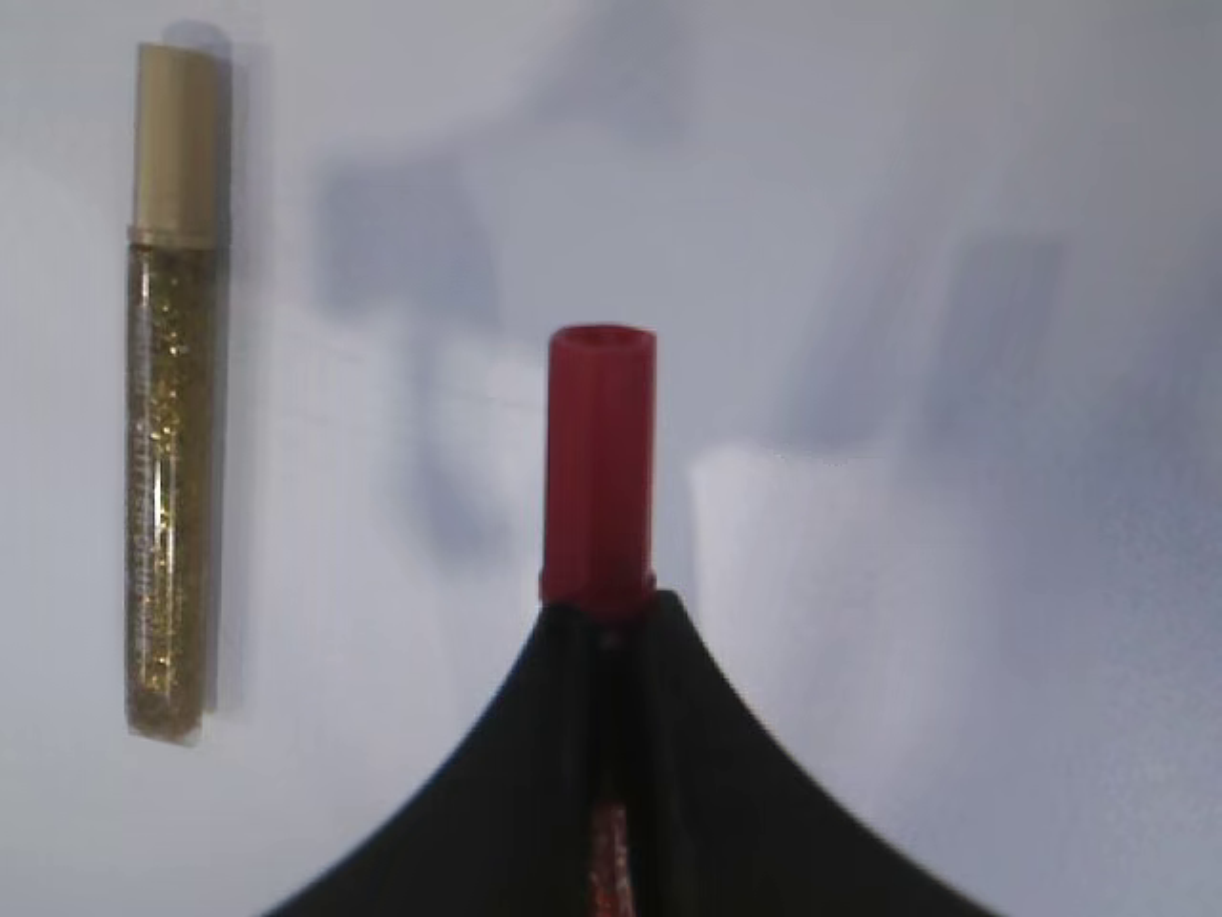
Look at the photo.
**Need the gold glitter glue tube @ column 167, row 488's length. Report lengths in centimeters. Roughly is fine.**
13 cm

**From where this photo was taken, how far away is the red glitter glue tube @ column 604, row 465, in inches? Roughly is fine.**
4 in

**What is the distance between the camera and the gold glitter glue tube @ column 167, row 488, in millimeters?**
170 mm

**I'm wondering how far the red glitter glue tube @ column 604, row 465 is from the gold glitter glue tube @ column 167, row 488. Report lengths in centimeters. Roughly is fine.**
11 cm

